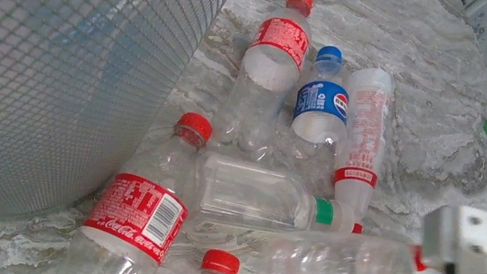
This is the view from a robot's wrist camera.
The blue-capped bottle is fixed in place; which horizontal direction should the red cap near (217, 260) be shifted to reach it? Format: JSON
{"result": "right"}
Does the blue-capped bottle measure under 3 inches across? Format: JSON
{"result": true}
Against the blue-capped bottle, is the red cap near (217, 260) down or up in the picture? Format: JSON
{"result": "down"}
